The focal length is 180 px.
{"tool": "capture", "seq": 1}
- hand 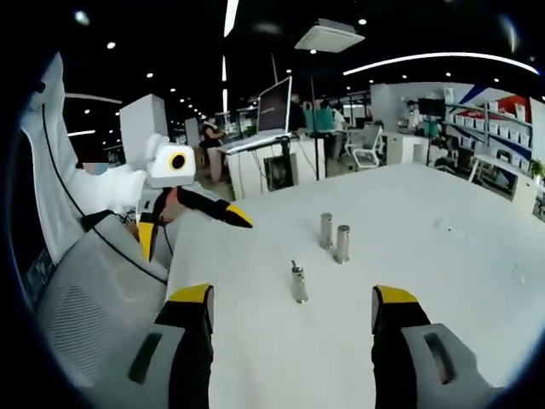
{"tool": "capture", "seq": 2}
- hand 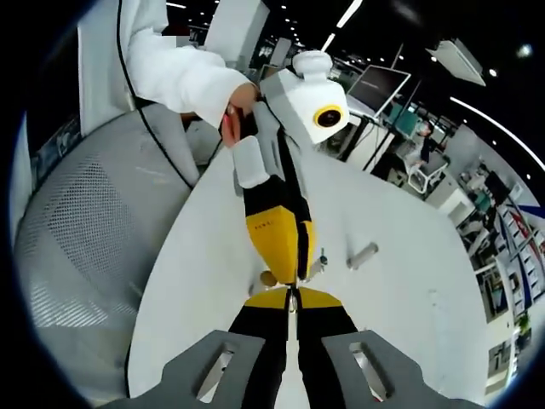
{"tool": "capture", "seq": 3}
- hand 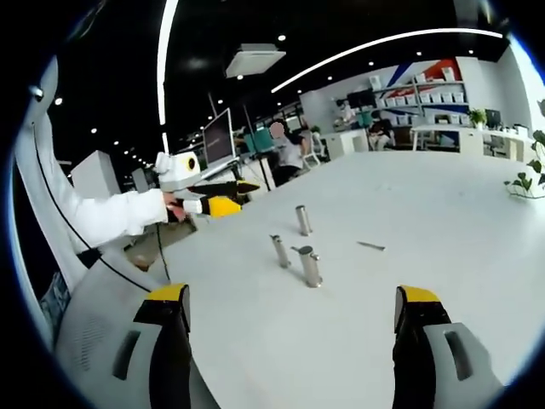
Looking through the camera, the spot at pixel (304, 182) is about 77.6 cm away.
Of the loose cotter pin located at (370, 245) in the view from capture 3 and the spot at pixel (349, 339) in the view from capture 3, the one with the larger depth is the loose cotter pin located at (370, 245) in the view from capture 3.
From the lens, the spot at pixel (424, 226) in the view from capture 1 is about 32.6 cm away.
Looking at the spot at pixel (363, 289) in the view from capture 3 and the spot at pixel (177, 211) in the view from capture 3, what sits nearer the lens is the spot at pixel (363, 289) in the view from capture 3.
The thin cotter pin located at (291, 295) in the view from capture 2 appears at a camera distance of 10.2 cm.
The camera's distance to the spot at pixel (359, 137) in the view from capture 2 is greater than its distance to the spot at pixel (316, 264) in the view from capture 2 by 57.4 cm.
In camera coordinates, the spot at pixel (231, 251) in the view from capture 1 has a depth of 34.4 cm.
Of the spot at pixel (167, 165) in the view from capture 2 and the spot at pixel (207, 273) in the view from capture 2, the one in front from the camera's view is the spot at pixel (207, 273) in the view from capture 2.
